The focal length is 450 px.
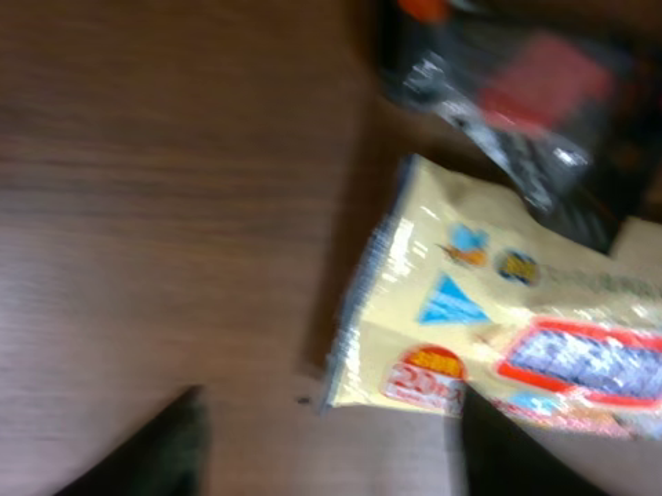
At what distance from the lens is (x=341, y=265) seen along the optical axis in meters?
0.20

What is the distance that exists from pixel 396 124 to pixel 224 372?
0.15 metres

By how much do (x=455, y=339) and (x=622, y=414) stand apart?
104mm

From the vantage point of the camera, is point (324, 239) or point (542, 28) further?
point (324, 239)

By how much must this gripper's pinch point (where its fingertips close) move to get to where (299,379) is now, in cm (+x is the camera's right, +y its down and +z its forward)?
(-1.6, 3.6, 14.1)

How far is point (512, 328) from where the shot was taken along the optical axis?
0.19 meters

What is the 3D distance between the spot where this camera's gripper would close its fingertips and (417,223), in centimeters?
9.2

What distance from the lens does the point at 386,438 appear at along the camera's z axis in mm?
266

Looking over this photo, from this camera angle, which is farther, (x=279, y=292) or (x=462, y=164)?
(x=279, y=292)

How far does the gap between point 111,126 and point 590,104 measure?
176 mm

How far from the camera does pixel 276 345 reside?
8.82 inches

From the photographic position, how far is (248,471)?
0.27 metres

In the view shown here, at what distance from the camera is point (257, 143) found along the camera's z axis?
17.5 cm

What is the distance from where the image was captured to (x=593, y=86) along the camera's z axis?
0.516 ft

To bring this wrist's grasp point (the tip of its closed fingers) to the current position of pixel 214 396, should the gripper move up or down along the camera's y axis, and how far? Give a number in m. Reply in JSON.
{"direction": "down", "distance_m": 0.044}

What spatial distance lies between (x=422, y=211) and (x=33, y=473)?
261mm

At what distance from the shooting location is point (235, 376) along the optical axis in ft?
0.76

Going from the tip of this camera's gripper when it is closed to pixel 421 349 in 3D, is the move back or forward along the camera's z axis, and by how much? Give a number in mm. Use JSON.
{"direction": "forward", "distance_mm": 100}

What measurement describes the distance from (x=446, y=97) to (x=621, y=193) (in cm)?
8.4

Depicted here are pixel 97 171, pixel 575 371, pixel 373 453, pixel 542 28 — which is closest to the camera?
pixel 542 28

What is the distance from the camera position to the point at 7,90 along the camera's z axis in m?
0.16

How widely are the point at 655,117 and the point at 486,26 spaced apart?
76mm

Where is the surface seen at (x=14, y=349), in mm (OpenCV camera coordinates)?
(-150, 48, 210)

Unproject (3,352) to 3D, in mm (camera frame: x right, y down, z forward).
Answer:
(-155, 49, 210)

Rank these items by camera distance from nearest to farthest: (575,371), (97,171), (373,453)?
(97,171), (575,371), (373,453)

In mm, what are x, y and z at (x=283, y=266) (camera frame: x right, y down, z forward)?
(-21, 8, 203)

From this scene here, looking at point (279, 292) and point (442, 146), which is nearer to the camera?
point (442, 146)
